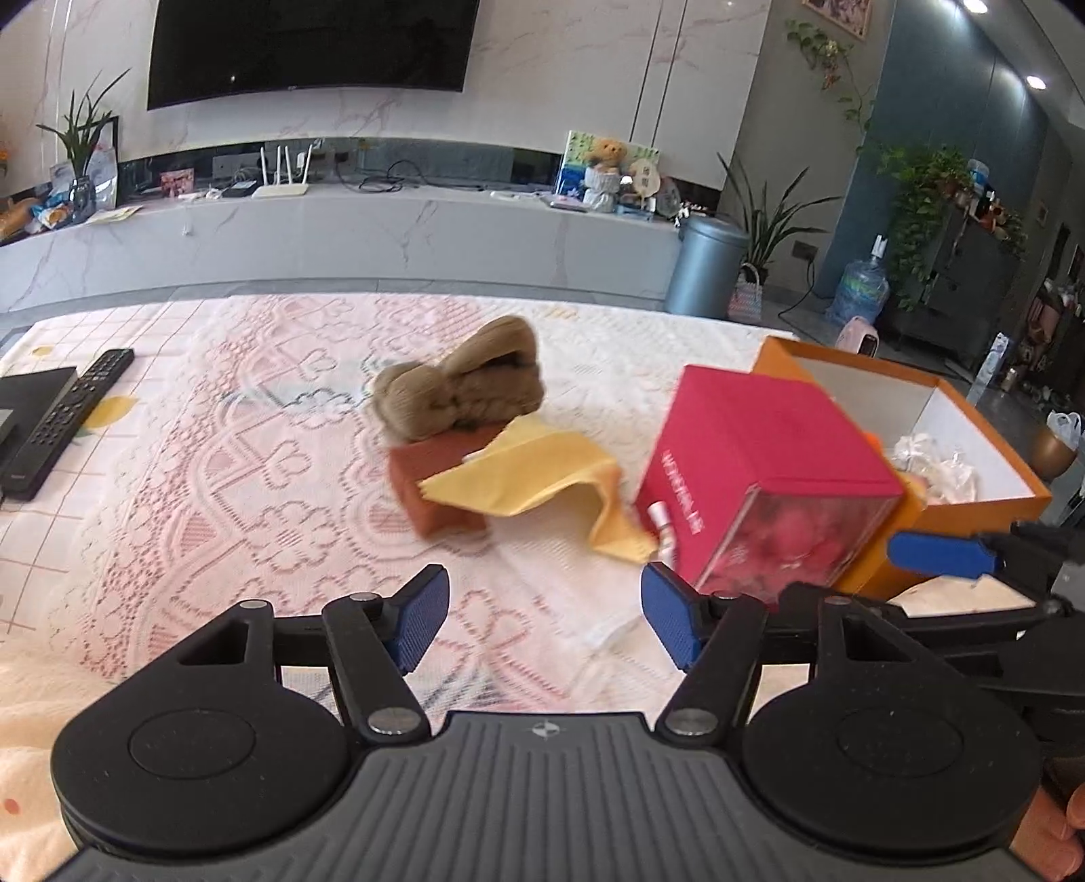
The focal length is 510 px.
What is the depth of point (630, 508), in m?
0.36
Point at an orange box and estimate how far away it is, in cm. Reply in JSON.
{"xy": [887, 399], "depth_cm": 45.4}
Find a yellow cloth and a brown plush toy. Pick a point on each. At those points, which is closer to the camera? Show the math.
Yellow cloth: at (533, 461), depth ≈ 30.6 cm
Brown plush toy: at (487, 380), depth ≈ 34.9 cm
Compare the depths: 30.6 < 34.9
Closer: yellow cloth
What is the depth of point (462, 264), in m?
1.68
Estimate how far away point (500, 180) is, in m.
1.74
